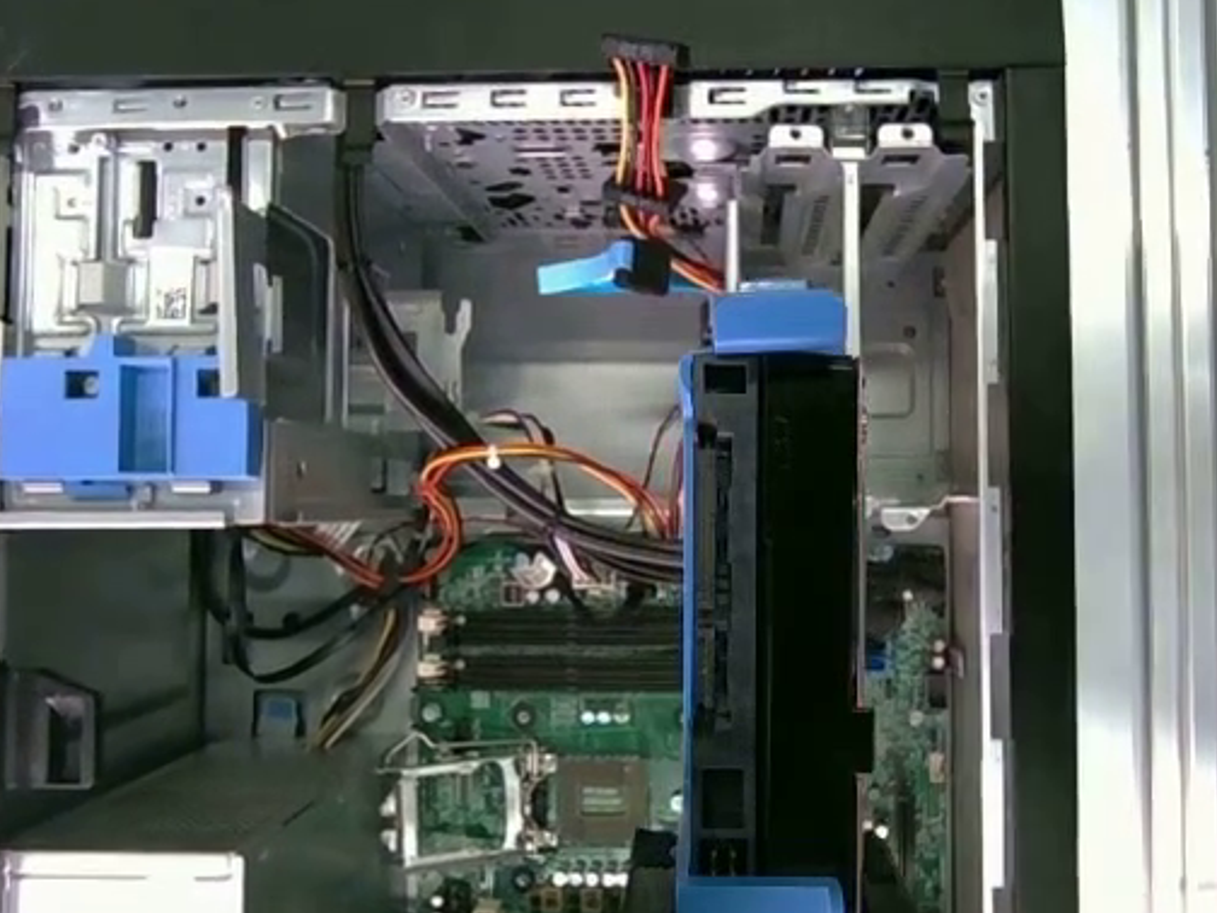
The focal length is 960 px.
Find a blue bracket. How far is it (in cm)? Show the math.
Position in the image: (102, 421)
Opposite edges: (127, 339), (127, 486)
Span in pixels = 486 - 339 = 147 px
Physical span: about 4.7 cm
Distance from the camera = focal length * physical span / span in pixels = 960 * 4.7 / 147 = 30.7 cm
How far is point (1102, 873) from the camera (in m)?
0.452
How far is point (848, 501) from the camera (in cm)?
13.3
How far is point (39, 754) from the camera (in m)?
0.305
